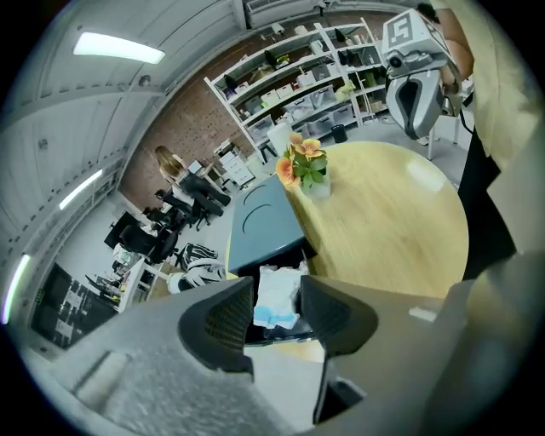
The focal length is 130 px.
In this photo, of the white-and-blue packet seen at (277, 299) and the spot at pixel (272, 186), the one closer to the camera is the white-and-blue packet seen at (277, 299).
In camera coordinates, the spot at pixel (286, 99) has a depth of one hundred sixty-two centimetres.
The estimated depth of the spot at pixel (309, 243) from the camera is nineteen centimetres.
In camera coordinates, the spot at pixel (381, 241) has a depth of seventeen centimetres.
